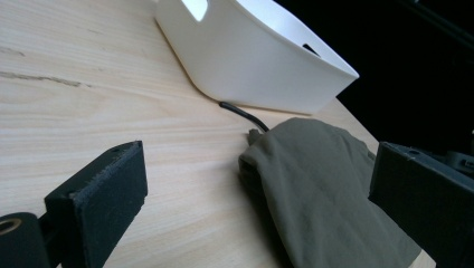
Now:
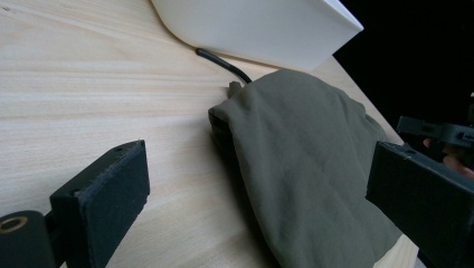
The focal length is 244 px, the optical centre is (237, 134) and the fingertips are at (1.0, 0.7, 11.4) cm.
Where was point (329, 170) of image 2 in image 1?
[339, 203]
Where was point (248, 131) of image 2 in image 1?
[272, 172]
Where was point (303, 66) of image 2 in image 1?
[309, 109]
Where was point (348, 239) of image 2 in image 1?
[361, 263]
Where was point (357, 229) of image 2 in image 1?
[368, 254]
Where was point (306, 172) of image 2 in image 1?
[320, 205]
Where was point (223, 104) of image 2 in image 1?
[249, 150]
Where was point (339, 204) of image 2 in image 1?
[350, 232]
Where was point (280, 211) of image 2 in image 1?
[301, 238]
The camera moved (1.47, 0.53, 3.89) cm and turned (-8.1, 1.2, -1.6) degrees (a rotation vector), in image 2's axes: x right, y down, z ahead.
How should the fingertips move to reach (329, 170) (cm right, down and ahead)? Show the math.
Match in image 1: (339, 203)
Lens distortion: small
Without the rotation = (339, 203) rotated by (8.1, -1.2, 1.6) degrees = (329, 169)
Disparity in y = 169 - 170 = -1 px, too small to triangulate
Estimated depth ~ 16.4 cm
Right of the camera = (x - centre x) * depth / focal length = (329 - 237) * 16.4 / 244 = 6.2 cm
Down from the camera = (y - centre y) * depth / focal length = (170 - 134) * 16.4 / 244 = 2.4 cm
From the fingertips = (right, down, depth) - fingertips = (6.2, 2.4, 16.4) - (1.0, 0.7, 11.4) = (5.2, 1.7, 5.0) cm
Between the fingers? no
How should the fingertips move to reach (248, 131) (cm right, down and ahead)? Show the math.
Match in image 1: (272, 172)
Lens distortion: small
Without the rotation = (272, 172) rotated by (8.1, -1.2, 1.6) degrees = (266, 138)
Disparity in x = 266 - 248 = 18 px
Pixels from centre = 266 - 237 = 29 px
Depth = (focal length * move right - pixels from centre * move ahead) / disparity = (244 * 1.47 - 29 * 3.89) / 18 = (358.68 - 112.81) / 18 = 245.87 / 18 = 13.7 cm
Right of the camera = (x - centre x) * depth / focal length = (248 - 237) * 13.7 / 244 = 0.6 cm
Down from the camera = (y - centre y) * depth / focal length = (131 - 134) * 13.7 / 244 = -0.2 cm
From the fingertips = (right, down, depth) - fingertips = (0.6, -0.2, 13.7) - (1.0, 0.7, 11.4) = (-0.4, -0.9, 2.3) cm
Between the fingers? no
